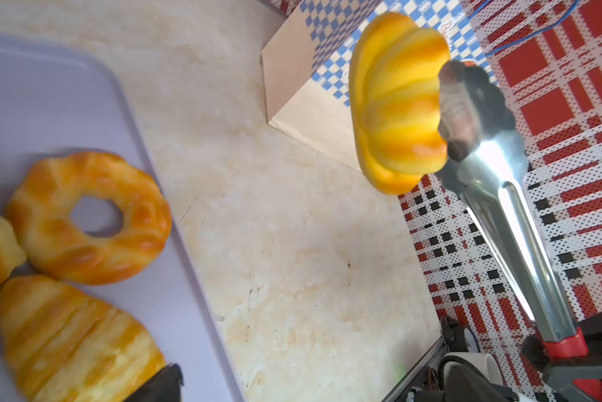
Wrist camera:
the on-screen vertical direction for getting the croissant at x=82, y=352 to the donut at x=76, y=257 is up
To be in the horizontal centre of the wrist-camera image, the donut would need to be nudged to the right.
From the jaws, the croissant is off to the left as seen in the photo.
